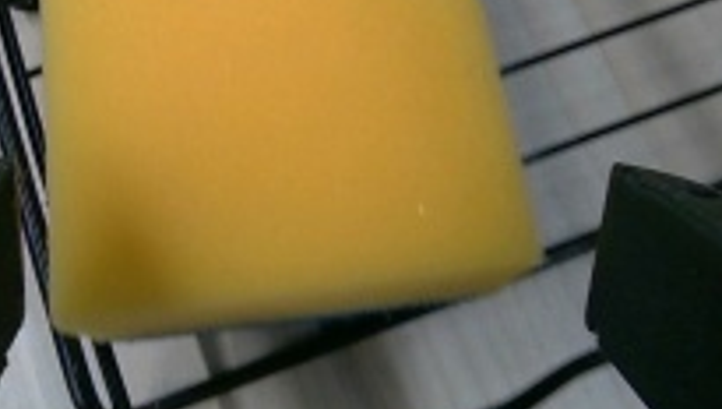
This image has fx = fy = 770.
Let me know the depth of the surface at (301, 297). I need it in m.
0.109
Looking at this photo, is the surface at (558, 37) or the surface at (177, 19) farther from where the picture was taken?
surface at (558, 37)
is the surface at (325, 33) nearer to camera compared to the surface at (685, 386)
No
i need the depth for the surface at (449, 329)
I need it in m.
0.176
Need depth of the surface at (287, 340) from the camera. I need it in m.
0.172
